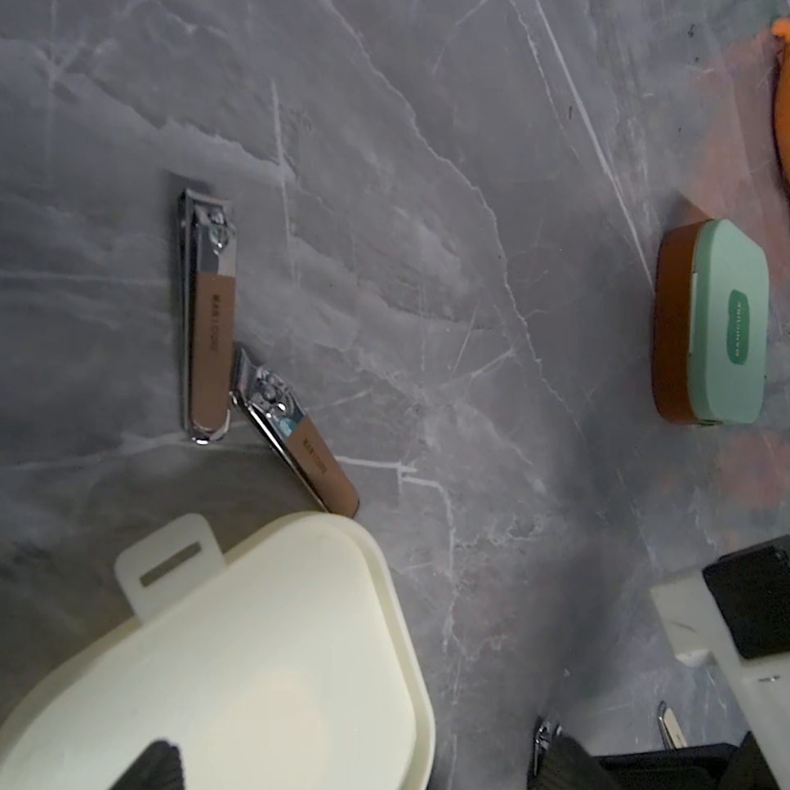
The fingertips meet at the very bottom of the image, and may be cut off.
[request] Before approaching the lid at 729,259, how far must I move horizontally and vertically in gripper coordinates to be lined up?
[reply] 20.8 cm right, 4.0 cm up
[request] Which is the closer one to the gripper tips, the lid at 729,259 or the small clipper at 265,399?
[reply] small clipper
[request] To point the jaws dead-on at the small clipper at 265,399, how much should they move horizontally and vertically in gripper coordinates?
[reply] 2.8 cm left, 3.5 cm up
